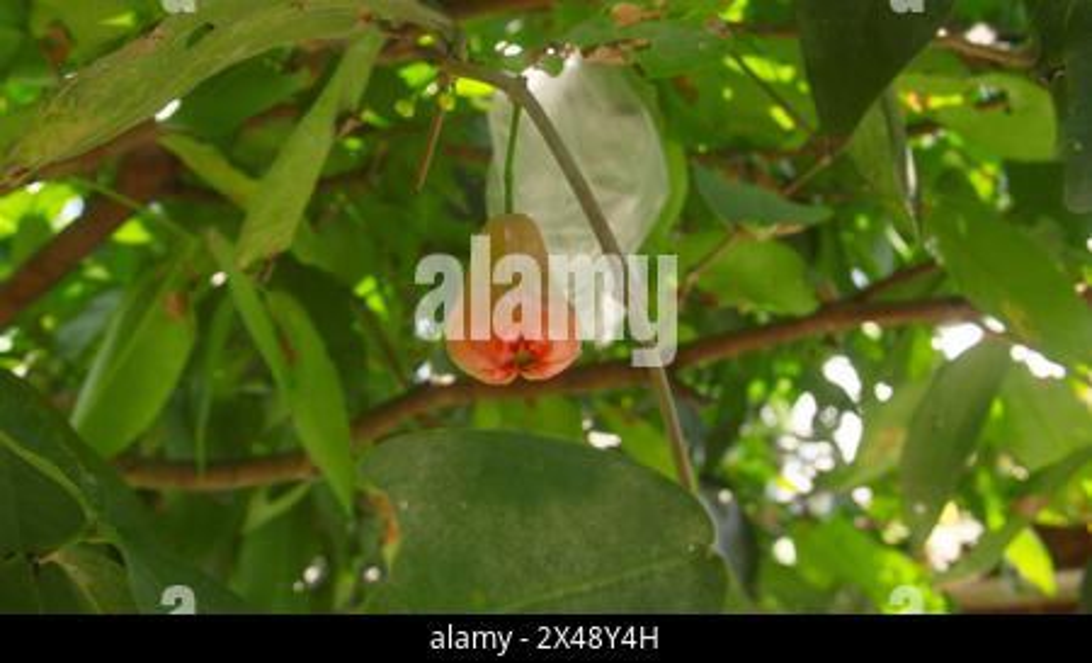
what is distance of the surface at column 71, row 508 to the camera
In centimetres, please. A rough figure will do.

The surface at column 71, row 508 sits about 92 cm away.

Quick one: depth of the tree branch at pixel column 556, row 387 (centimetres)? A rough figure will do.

137 cm, roughly.

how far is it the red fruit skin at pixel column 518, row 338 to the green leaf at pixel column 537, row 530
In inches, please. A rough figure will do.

They're about 7 in apart.

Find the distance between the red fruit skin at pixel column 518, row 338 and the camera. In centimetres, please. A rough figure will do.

Depth: 98 cm.

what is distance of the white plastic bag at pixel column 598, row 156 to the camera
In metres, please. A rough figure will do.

Roughly 1.13 m from the viewpoint.

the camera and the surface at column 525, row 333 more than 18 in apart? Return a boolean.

True

